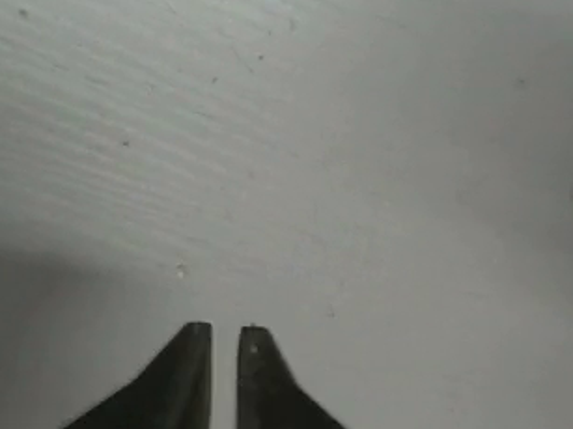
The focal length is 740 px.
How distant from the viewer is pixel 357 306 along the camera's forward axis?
0.249 metres

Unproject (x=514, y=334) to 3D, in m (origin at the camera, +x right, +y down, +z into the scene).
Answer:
(0.085, 0.045, 0.277)

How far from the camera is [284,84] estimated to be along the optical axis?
0.707 ft

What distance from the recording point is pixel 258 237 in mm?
228

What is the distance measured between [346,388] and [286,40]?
0.130 m

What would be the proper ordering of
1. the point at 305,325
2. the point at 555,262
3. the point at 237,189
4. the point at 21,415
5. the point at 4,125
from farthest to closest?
the point at 555,262
the point at 305,325
the point at 237,189
the point at 4,125
the point at 21,415

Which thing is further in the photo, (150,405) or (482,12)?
(482,12)

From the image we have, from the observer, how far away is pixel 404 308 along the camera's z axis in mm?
256

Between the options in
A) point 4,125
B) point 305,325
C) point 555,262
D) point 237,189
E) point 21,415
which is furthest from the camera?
point 555,262

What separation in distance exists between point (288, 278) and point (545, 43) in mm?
111

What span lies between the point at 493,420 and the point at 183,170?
0.164 meters

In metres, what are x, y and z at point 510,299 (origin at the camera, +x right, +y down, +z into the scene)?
(0.082, 0.031, 0.270)

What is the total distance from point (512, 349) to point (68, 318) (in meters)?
0.165

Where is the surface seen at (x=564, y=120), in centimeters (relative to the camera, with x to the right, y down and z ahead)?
(9.3, -3.1, 25.3)

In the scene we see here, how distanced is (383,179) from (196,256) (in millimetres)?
64

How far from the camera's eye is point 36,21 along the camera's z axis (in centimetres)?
18.7

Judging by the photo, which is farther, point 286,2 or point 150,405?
point 286,2

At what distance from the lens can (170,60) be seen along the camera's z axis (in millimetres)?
202

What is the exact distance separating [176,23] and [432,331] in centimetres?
13.9

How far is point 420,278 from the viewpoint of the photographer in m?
0.254

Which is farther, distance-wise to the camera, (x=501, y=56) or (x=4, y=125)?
(x=501, y=56)

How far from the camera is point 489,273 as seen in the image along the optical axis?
26.3 centimetres

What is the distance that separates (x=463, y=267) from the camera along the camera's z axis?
259 mm
